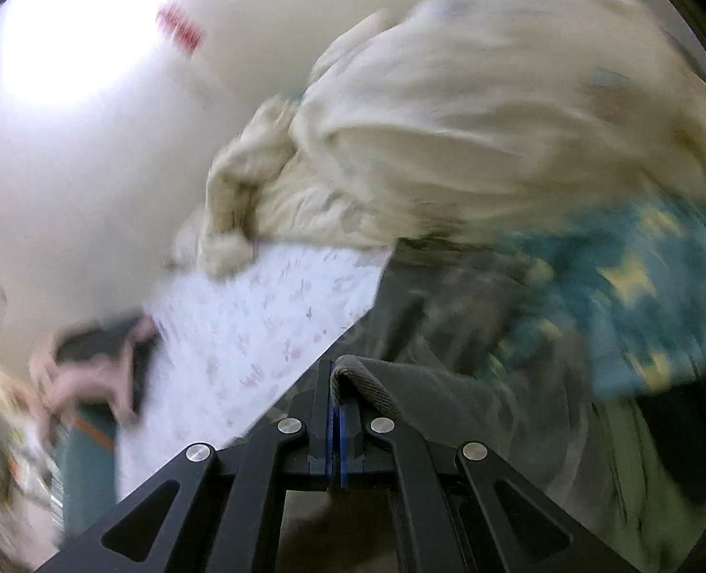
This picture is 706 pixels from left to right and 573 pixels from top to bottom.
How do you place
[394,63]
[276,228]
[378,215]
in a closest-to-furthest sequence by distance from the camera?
[394,63] < [378,215] < [276,228]

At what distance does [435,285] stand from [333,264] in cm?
26.1

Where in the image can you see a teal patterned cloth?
(639,299)

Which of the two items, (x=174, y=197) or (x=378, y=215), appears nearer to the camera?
(x=378, y=215)

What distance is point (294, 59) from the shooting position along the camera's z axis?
93.7 centimetres

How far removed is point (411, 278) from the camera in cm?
41.3

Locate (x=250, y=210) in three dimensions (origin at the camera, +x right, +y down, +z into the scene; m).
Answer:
(-0.316, -0.239, 0.864)

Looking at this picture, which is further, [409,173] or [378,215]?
[378,215]

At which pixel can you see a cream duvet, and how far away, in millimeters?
(470, 115), 248 millimeters

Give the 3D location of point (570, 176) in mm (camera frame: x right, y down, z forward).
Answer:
(221, -111, 226)

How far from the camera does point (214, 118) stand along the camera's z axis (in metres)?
1.282

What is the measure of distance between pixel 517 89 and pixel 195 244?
128.8 cm

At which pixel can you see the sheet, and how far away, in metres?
(263, 333), 0.582 metres

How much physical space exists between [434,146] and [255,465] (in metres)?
0.325

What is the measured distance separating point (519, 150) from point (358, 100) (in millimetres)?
210

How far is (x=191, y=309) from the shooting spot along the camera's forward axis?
0.895 m

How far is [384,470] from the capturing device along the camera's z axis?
2.58 inches

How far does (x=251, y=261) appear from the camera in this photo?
32.42 inches

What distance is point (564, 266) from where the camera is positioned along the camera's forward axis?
0.247 meters

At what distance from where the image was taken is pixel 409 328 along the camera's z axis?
0.350m
